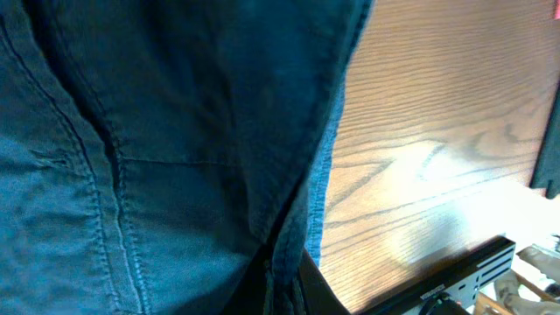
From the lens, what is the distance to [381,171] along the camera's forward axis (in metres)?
0.311

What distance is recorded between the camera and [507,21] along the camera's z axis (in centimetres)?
32.7

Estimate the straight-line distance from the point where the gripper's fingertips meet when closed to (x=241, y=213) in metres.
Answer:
0.121

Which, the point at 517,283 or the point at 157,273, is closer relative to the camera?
the point at 157,273

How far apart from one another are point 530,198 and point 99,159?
62.9cm

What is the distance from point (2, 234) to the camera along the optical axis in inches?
6.71

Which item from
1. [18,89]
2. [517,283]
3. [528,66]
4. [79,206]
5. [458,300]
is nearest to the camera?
[18,89]

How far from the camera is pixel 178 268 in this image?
0.208 metres

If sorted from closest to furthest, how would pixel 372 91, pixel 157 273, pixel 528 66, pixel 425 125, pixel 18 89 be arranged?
pixel 18 89, pixel 157 273, pixel 372 91, pixel 425 125, pixel 528 66

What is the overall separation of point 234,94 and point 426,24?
0.717ft

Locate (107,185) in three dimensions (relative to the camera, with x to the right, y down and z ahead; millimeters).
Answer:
(-111, 18, 180)

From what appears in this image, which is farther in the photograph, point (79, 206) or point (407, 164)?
point (407, 164)

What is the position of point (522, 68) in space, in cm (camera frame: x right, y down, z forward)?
(31.4, -11.7, 36.7)

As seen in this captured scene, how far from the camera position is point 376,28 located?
25.6 cm

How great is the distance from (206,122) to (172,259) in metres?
0.102

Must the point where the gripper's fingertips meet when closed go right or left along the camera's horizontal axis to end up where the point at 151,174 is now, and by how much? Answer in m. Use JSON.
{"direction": "left", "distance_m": 0.086}

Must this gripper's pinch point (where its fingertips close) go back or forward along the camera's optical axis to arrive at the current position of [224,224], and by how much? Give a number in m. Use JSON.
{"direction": "forward", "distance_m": 0.117}

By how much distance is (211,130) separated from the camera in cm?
19.4

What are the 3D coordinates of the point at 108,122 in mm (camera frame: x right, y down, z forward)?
(-107, -22, 174)

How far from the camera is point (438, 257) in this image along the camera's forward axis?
1.362 ft

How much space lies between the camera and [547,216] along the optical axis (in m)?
0.537

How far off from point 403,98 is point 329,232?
6.33 inches

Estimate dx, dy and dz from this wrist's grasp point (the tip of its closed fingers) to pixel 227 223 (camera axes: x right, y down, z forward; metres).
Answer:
(-0.040, 0.015, 0.117)

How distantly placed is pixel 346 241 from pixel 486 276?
299 mm

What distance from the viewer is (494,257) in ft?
1.465

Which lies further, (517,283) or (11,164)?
(517,283)

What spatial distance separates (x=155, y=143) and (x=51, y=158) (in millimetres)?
59
